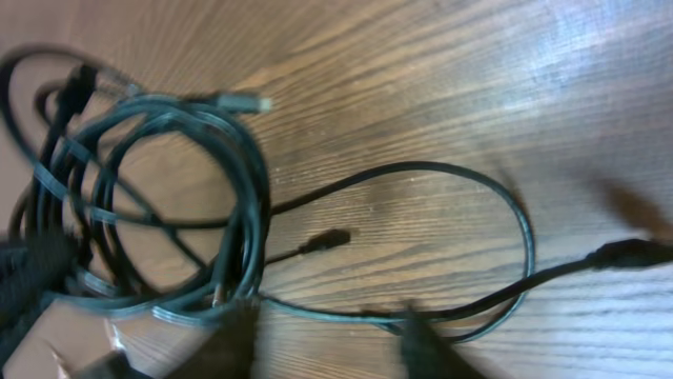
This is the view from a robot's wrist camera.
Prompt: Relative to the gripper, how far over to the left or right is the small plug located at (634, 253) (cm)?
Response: right 15.0cm

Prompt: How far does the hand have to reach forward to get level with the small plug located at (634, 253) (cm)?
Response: 6.9cm

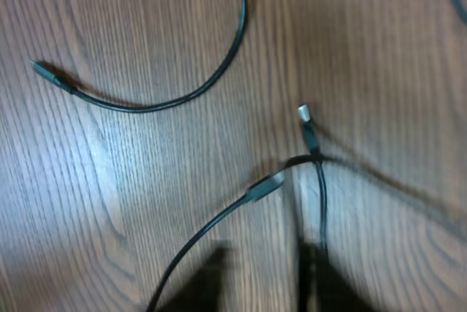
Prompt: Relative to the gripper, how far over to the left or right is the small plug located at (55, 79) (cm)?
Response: left 16.9cm

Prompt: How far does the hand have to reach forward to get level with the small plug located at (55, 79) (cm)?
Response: 15.3cm

